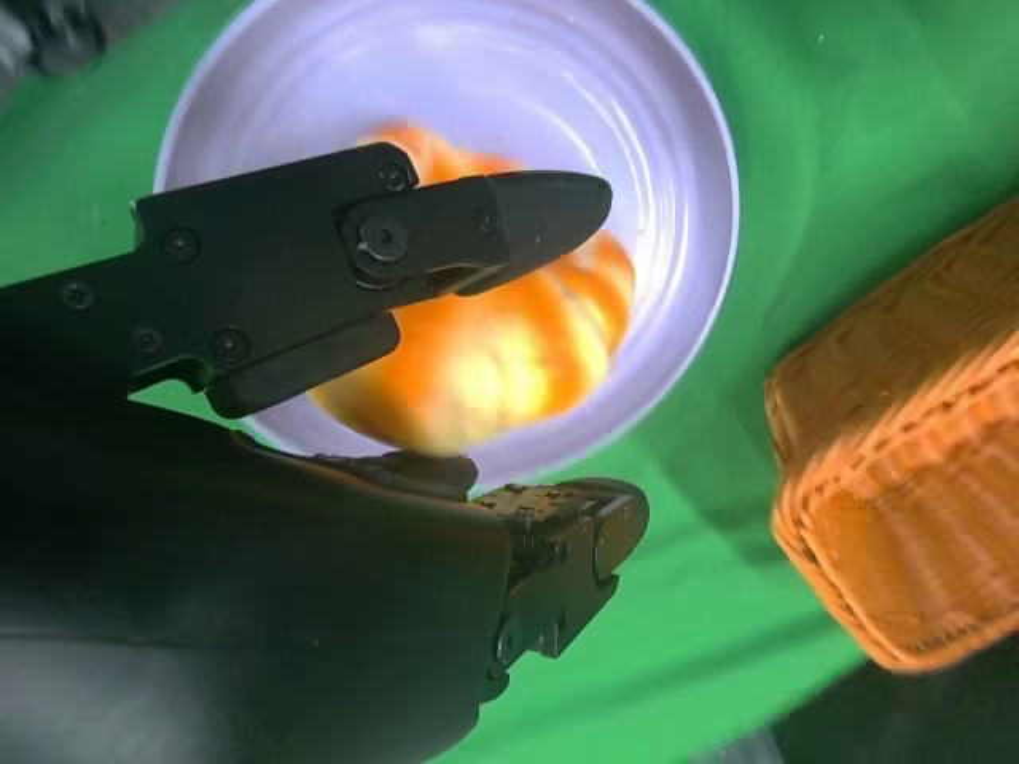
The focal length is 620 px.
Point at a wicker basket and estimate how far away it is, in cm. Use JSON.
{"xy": [908, 495], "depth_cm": 31.5}
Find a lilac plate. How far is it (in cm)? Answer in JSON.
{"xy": [480, 81], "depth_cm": 19.7}
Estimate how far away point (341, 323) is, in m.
0.08
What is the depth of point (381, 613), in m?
0.06
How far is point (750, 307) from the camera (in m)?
0.26
